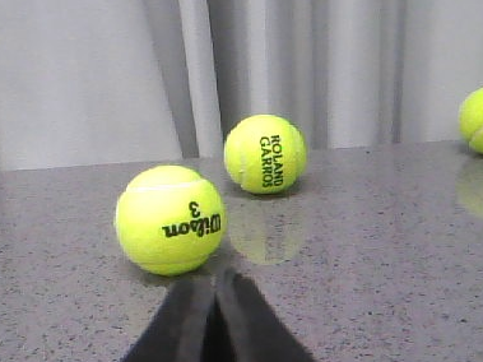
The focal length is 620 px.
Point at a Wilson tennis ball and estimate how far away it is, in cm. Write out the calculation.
Location: (168, 216)
Edge pixels: (115, 220), (224, 220)
Apparent size = 224 − 115 = 109 px
Actual size ≈ 6.6 cm
Distance from the camera = focal length × actual size / apparent size = 620 × 6.6 / 109 = 37.5 cm
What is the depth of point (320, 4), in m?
0.638
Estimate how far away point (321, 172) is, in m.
0.584
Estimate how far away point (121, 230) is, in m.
0.377
